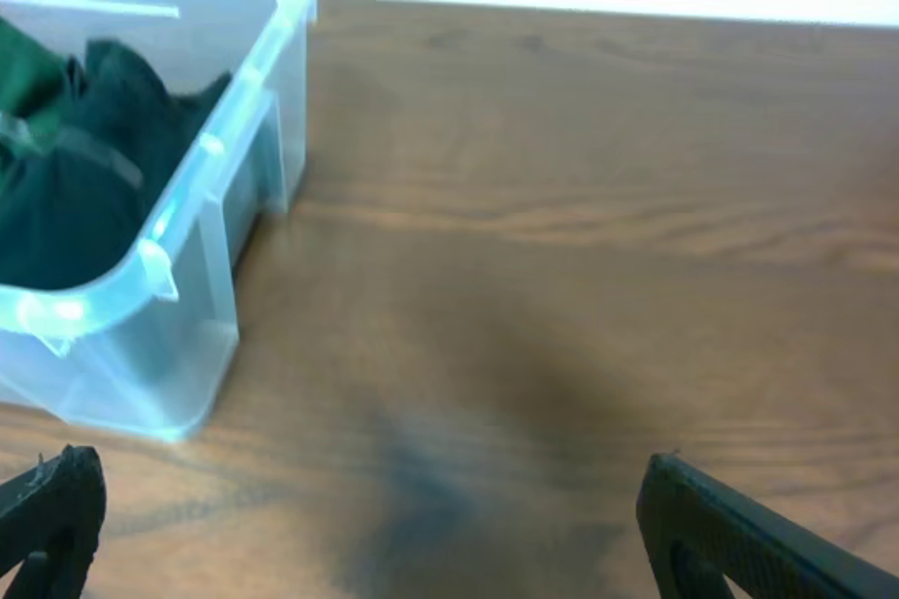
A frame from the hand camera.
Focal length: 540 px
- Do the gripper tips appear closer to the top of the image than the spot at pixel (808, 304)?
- no
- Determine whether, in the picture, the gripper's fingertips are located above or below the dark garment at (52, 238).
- below
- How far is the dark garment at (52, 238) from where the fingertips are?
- approximately 0.222 m
